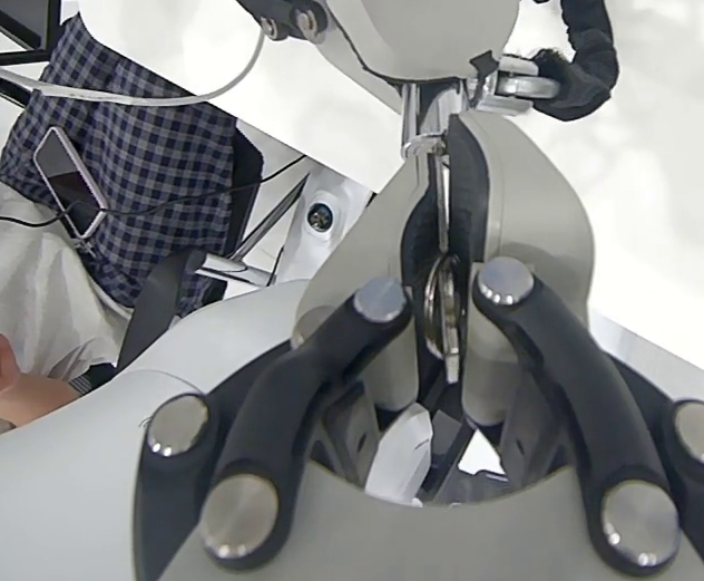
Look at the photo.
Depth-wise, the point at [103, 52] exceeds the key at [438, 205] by 630 mm.
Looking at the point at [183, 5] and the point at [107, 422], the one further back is the point at [183, 5].
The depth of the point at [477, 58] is 124 mm.
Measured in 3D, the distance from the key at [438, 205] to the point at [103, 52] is 787 mm.
